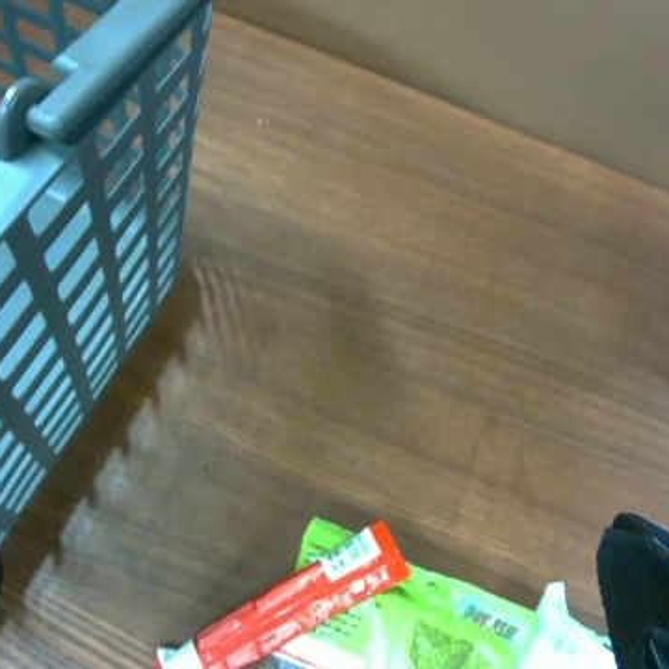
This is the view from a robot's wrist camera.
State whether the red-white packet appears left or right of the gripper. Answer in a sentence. Measured against the claw, the red-white packet lies right.
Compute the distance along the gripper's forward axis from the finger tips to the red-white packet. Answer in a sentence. The approach depth from the fingertips to the red-white packet is about 175 mm.
